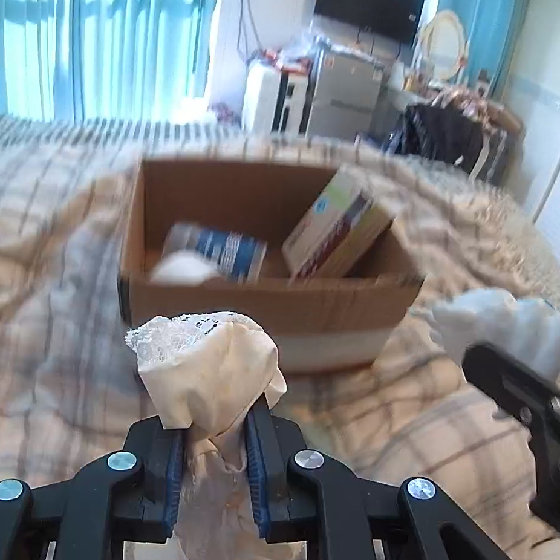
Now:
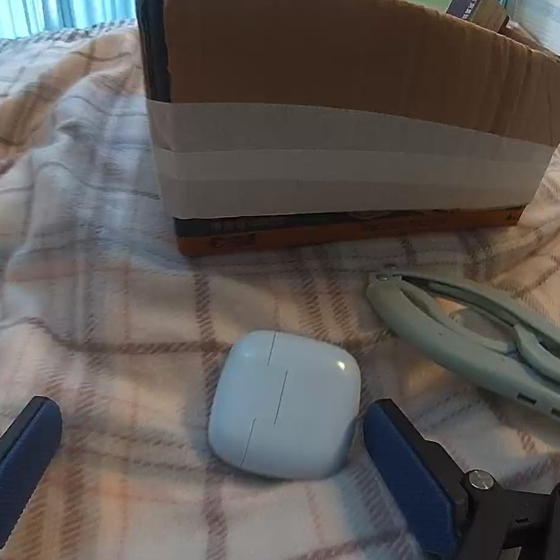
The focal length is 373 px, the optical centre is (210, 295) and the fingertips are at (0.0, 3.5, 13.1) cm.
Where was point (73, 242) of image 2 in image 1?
[78, 372]
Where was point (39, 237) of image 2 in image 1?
[57, 362]
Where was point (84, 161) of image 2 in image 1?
[84, 309]
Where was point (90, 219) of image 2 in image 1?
[88, 360]
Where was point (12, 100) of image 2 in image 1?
[32, 235]
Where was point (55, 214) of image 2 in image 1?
[67, 352]
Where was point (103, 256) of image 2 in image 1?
[94, 385]
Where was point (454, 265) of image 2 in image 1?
[303, 401]
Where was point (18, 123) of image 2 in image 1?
[36, 253]
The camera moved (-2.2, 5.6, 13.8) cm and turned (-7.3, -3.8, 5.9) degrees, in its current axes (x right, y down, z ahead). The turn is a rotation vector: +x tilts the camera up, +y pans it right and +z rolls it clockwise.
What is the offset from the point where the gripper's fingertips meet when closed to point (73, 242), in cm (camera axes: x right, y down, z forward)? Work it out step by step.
Same point in image 1: (78, 372)
Lens distortion: too large to triangulate
Depth by eye ≈ 15.2 cm
Right of the camera ≈ -5.9 cm
Down from the camera ≈ -2.3 cm
From the fingertips = (right, down, depth) − fingertips = (-5.9, -2.3, 15.2) − (0.0, 3.5, 13.1) = (-5.9, -5.8, 2.1) cm
Between the fingers? no
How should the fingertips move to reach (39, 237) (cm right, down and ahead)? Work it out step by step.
Same point in image 1: (57, 362)
Lens distortion: too large to triangulate
Depth by eye ≈ 15.9 cm
Right of the camera ≈ -7.9 cm
Down from the camera ≈ -2.7 cm
From the fingertips = (right, down, depth) − fingertips = (-7.9, -2.7, 15.9) − (0.0, 3.5, 13.1) = (-7.9, -6.2, 2.8) cm
Between the fingers? no
